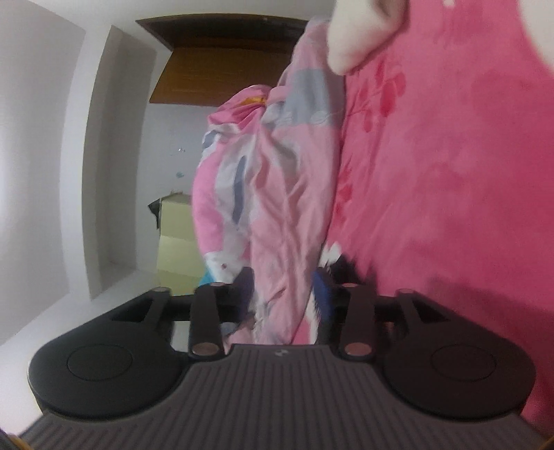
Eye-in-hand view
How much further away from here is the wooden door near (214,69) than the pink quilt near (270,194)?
Around 1565 millimetres deeper.

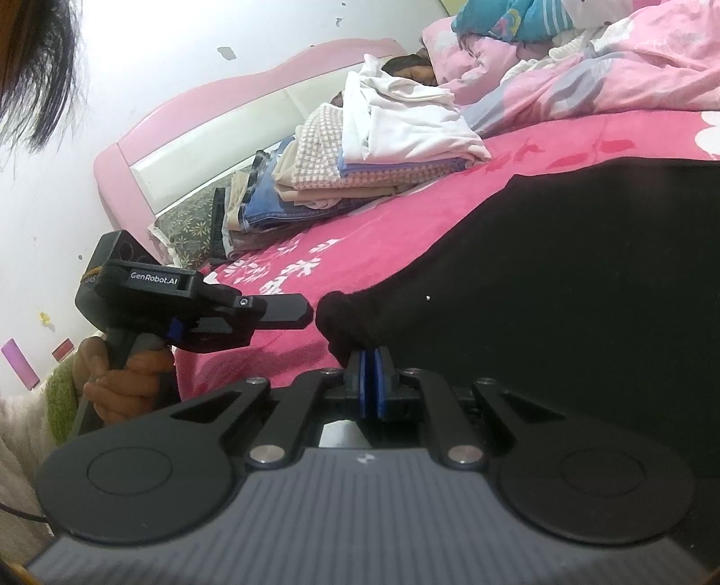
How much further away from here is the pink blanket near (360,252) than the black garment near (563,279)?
Around 193 millimetres deeper.

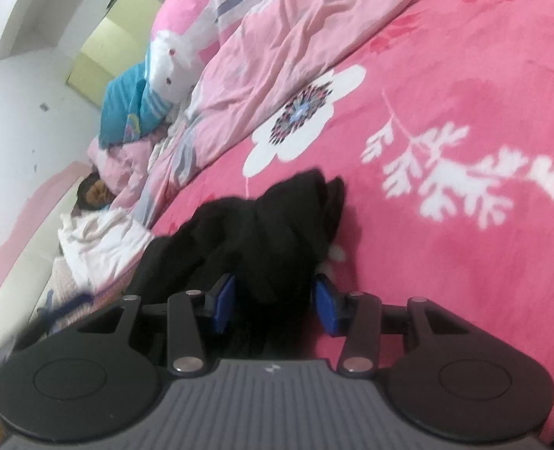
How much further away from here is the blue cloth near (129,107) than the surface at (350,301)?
Around 743 millimetres deeper.

